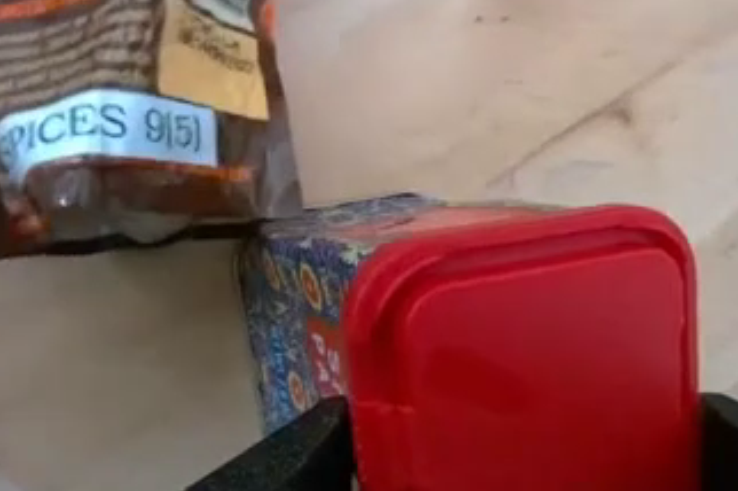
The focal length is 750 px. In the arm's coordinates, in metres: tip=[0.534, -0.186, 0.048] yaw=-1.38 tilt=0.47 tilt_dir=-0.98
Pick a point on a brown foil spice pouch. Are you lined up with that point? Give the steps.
Brown foil spice pouch: pixel (95, 49)
Going straight down, the gripper lands at: (524, 426)
Error right in the picture ≈ -0.054 m
Error up in the picture ≈ 0.055 m
Picture right, in the arm's axes = (cos(yaw), sin(yaw)) = (cos(-1.38), sin(-1.38)) = (0.190, -0.982)
Picture up, in the arm's axes = (-sin(yaw), cos(yaw)) = (0.982, 0.190)
Move = error right × picture right + error up × picture up = -0.054 × (0.190, -0.982) + 0.055 × (0.982, 0.190) = (0.044, 0.063) m
Target = tip + move = (0.534, -0.186) + (0.044, 0.063) = (0.578, -0.123) m
Distance to move = √(0.044² + 0.063²) = 0.077 m
Lined up (within 0.02 m)? 0.077 ≥ 0.02, so no
